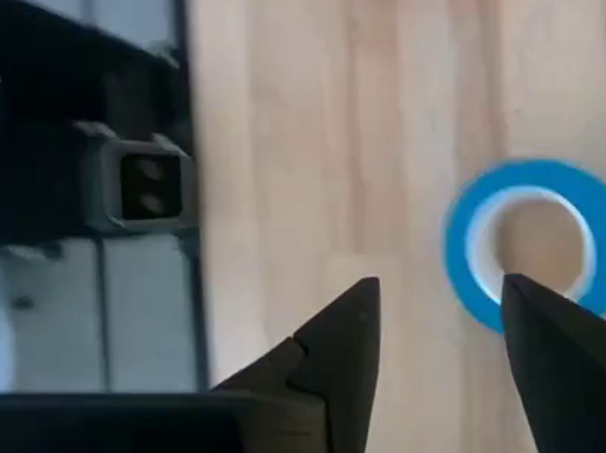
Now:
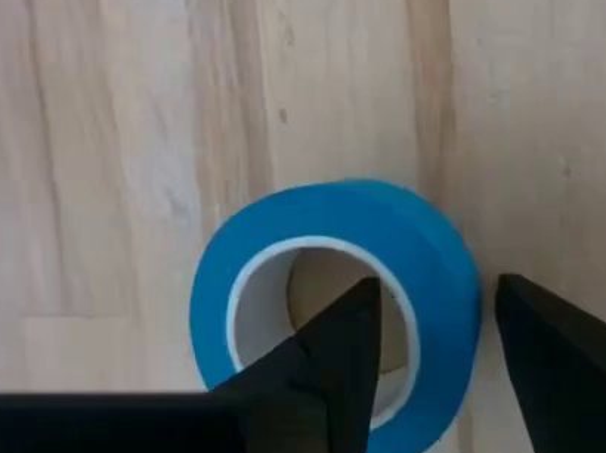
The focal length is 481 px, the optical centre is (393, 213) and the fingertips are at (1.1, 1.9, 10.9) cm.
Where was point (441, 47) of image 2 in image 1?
out of view
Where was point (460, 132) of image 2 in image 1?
out of view
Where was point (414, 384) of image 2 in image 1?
[594, 276]
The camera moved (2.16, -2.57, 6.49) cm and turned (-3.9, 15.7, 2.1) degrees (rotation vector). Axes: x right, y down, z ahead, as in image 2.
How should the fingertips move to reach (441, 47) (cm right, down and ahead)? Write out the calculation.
In image 1: out of view, so can't triangulate
Depth ≈ 10.3 cm
Right of the camera = (x - centre x) · depth / focal length = (441 - 393) · 10.3 / 481 = 1.0 cm
Down from the camera = (y - centre y) · depth / focal length = (47 - 213) · 10.3 / 481 = -3.6 cm
Offset = (right, down, depth) - fingertips = (1.0, -3.6, 10.3) - (1.1, 1.9, 10.9) = (-0.1, -5.5, -0.6) cm
Between the fingers? no
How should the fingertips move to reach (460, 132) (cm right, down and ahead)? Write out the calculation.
In image 1: out of view, so can't triangulate
Depth ≈ 10.4 cm
Right of the camera = (x - centre x) · depth / focal length = (460 - 393) · 10.4 / 481 = 1.4 cm
Down from the camera = (y - centre y) · depth / focal length = (132 - 213) · 10.4 / 481 = -1.8 cm
Offset = (right, down, depth) - fingertips = (1.4, -1.8, 10.4) - (1.1, 1.9, 10.9) = (0.3, -3.7, -0.5) cm
Between the fingers? no
